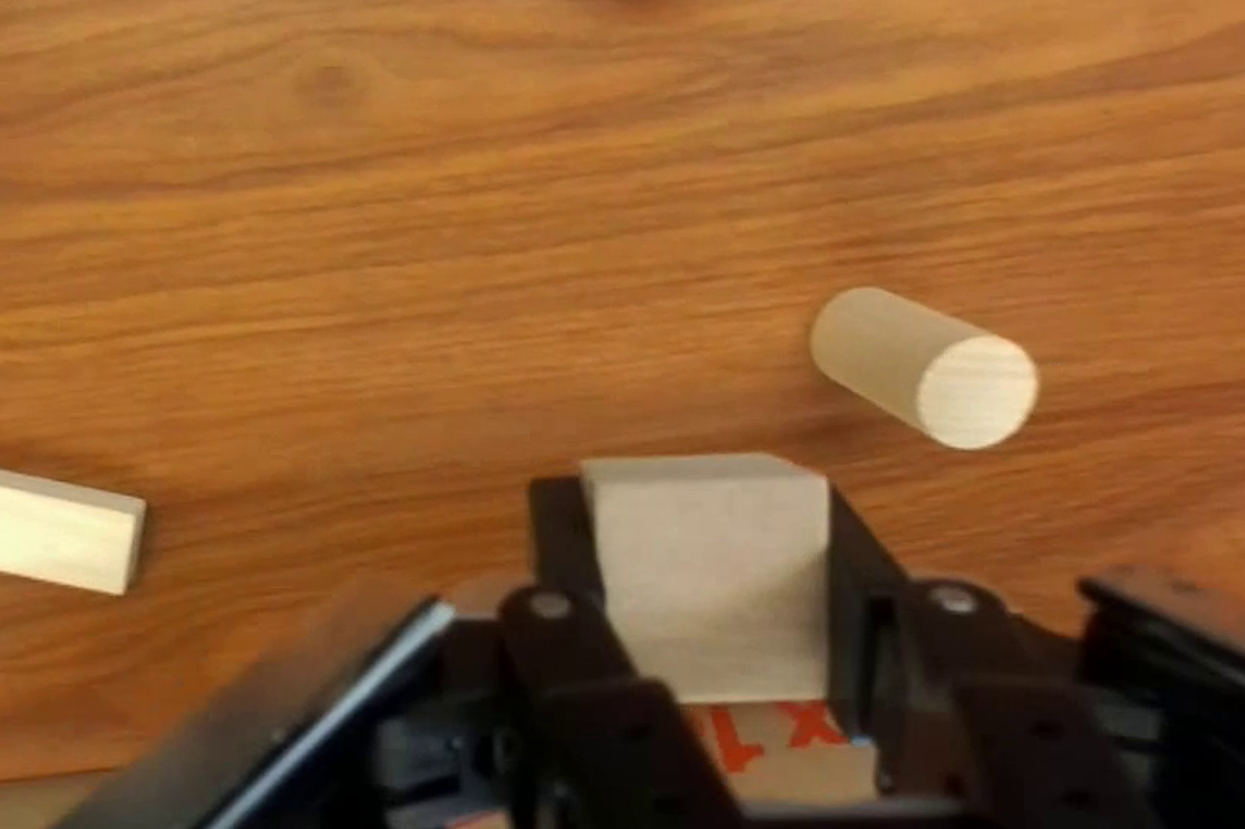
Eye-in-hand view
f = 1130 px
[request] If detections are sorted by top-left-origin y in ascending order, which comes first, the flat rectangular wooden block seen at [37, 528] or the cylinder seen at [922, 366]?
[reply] the cylinder
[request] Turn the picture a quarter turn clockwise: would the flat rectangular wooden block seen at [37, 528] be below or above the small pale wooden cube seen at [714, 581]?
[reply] above
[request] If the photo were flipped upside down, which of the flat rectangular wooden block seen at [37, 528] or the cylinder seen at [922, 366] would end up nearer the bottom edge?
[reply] the cylinder
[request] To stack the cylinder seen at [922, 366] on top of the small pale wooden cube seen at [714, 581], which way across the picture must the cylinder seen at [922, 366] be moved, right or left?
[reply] left
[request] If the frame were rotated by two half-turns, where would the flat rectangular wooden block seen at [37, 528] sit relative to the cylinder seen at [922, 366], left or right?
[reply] left
